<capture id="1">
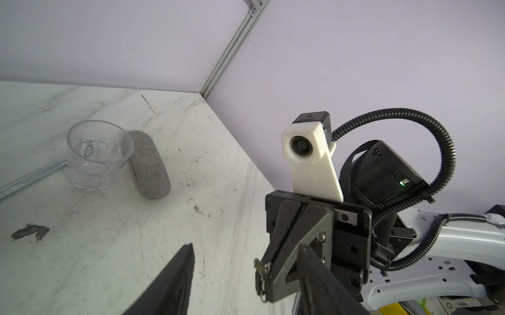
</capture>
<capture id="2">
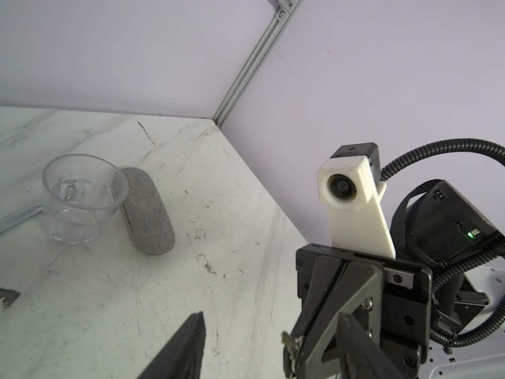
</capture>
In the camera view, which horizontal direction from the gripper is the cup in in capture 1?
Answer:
left
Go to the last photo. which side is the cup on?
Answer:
left
